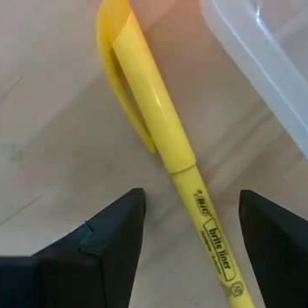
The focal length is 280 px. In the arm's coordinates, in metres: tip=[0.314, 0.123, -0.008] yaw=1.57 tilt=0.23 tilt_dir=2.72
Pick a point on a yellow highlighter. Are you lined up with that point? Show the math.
Yellow highlighter: pixel (160, 112)
Going straight down, the gripper lands at: (194, 204)
Gap right in the picture: about -0.014 m
Gap up in the picture: about 0.036 m
Picture right, in the arm's axes = (cos(yaw), sin(yaw)) = (cos(1.57), sin(1.57)) = (0.001, 1.000)
Picture up, in the arm's axes = (-sin(yaw), cos(yaw)) = (-1.000, 0.001)
Move = gap right * picture right + gap up * picture up = -0.014 * (0.001, 1.000) + 0.036 * (-1.000, 0.001) = (-0.036, -0.014) m
New position = tip + move = (0.314, 0.123) + (-0.036, -0.014) = (0.278, 0.109) m
Length of the move = sqrt((-0.036)^2 + (-0.014)^2) = 0.039 m
Lined up (within 0.02 m)? 0.039 >= 0.02, so no
